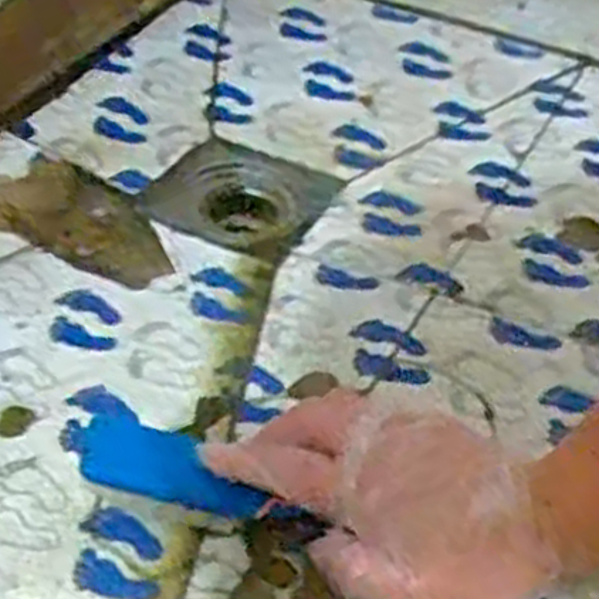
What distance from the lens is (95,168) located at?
69.2cm

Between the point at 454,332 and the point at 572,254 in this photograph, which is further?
the point at 572,254

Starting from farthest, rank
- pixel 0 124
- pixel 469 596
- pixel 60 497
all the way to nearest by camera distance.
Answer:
1. pixel 0 124
2. pixel 60 497
3. pixel 469 596

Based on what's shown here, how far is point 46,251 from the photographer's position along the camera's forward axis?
61.6 centimetres

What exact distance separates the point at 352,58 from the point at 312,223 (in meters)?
0.200

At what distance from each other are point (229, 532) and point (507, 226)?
296 millimetres

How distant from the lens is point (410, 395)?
532mm

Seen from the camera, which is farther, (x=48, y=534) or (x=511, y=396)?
(x=511, y=396)

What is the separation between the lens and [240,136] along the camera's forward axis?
73.9 cm

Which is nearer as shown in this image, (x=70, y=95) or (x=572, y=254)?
(x=572, y=254)

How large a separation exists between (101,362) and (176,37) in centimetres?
36.5

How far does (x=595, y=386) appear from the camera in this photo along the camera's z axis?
55.1 centimetres

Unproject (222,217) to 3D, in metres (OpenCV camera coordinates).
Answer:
(-0.049, -0.051, 0.671)

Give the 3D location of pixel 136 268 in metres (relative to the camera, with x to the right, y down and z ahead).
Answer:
(-0.094, -0.018, 0.615)

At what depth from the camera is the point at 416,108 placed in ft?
2.530

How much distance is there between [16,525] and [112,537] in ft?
0.139

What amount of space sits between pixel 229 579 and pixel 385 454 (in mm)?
85

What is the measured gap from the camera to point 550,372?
0.560m

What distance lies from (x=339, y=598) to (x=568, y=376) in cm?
19.0

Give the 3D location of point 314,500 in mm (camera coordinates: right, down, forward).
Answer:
(6, 83, 439)

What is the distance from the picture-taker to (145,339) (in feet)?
1.847

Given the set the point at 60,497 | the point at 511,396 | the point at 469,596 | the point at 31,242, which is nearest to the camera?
the point at 469,596

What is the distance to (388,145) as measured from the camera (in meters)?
0.738
